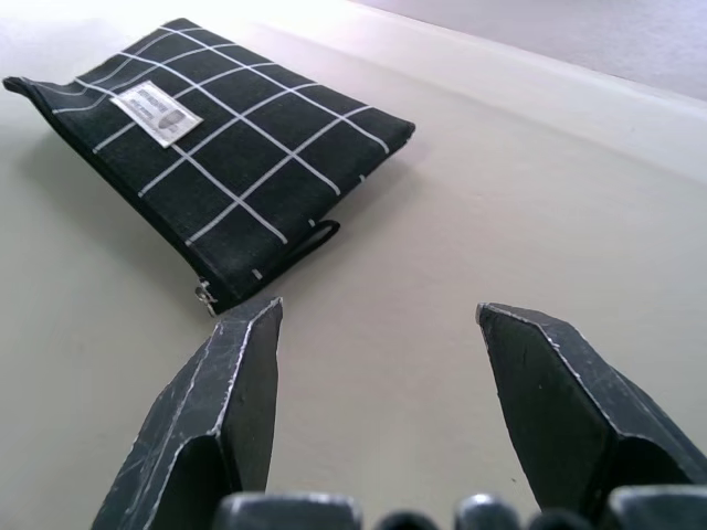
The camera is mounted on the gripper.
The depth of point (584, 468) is 0.062 m.
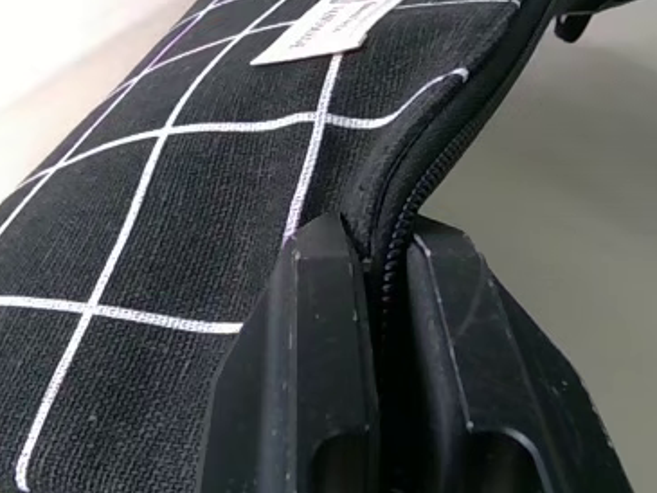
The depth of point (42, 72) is 0.213 m.
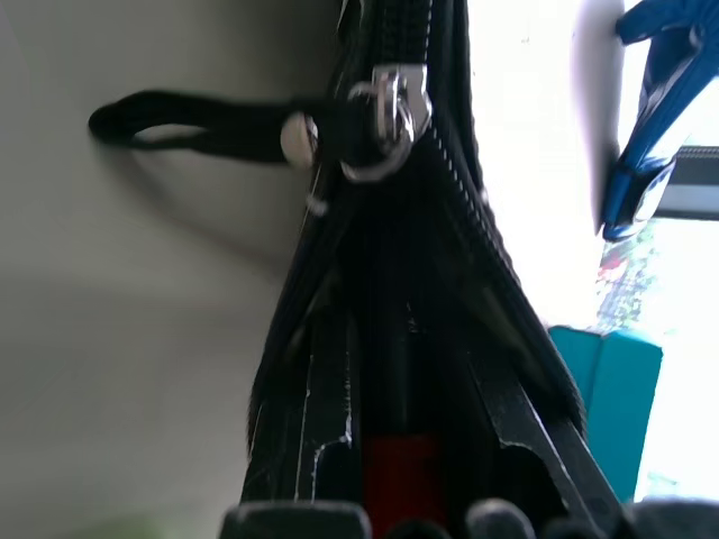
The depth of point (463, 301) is 0.070 m.
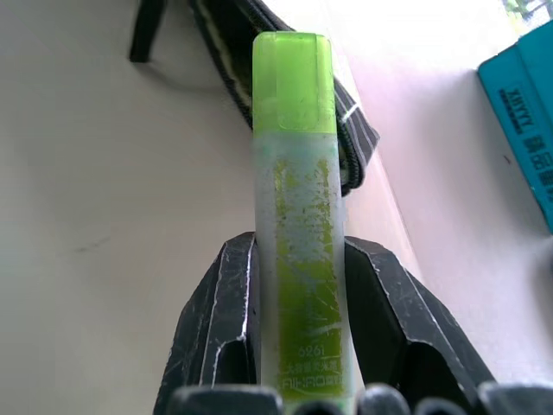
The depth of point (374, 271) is 0.073 m.
